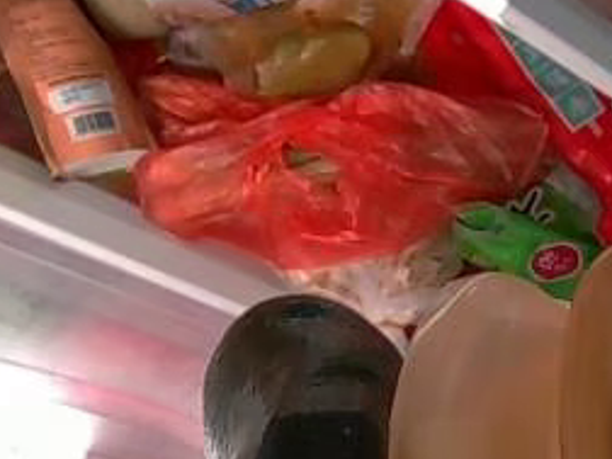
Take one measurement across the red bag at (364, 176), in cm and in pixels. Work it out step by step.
Real span ≈ 18.3 cm
Edges: (137, 169), (530, 182)
Span in pixels = sqrt((530 - 137)^2 + (182 - 169)^2) = 393 px
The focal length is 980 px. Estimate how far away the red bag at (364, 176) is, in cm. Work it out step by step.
Depth = focal length * real span / span in pixels = 980 * 18.3 / 393 = 45.6 cm
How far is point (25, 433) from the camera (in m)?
0.575
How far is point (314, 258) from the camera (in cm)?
45.7
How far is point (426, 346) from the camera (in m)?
0.092
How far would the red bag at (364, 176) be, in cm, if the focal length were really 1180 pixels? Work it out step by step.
Depth = focal length * real span / span in pixels = 1180 * 18.3 / 393 = 54.9 cm
